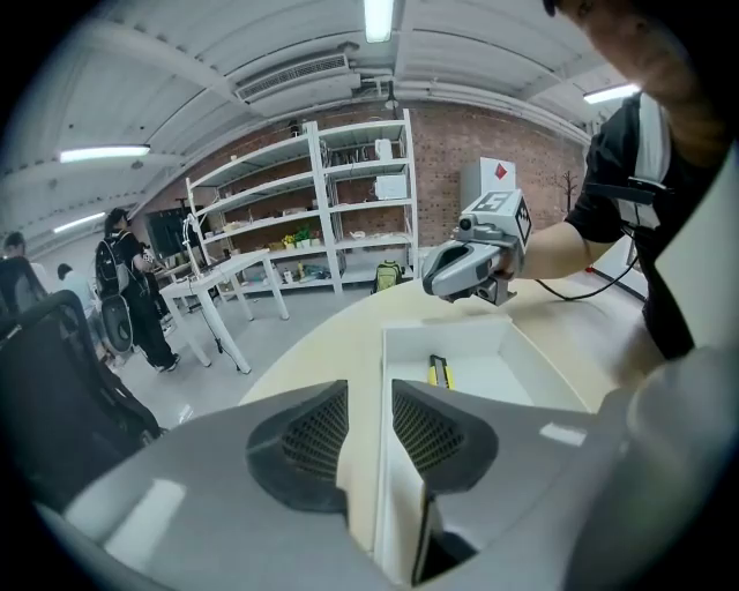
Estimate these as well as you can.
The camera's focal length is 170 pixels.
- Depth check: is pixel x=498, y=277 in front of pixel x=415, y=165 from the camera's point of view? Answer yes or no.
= Yes.
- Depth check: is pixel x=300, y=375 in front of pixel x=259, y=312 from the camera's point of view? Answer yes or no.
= Yes.
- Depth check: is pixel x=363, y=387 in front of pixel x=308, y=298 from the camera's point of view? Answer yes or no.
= Yes.
